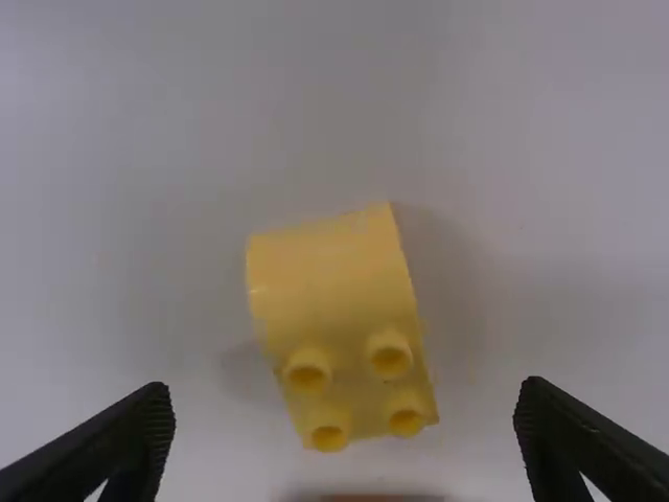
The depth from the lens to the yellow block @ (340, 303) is 3.1 in.
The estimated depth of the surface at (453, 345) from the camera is 4.4 in.
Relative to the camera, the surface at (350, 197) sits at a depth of 3.7 in.
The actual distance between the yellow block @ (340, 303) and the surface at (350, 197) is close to 1.0 in.
